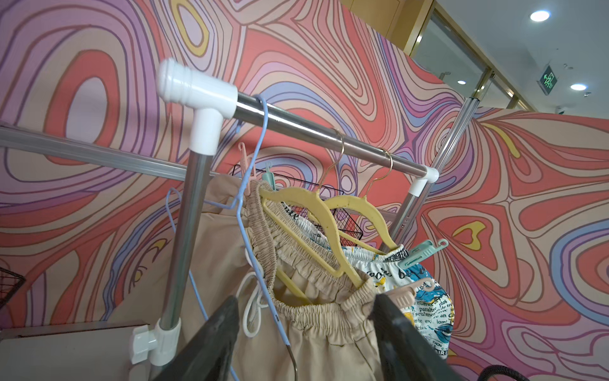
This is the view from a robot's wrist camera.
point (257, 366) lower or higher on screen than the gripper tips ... lower
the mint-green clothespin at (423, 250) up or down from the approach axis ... down
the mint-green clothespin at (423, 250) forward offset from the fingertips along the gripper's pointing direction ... 0.183 metres
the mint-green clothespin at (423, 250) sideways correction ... right 0.178 metres
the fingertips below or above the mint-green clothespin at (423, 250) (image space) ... below
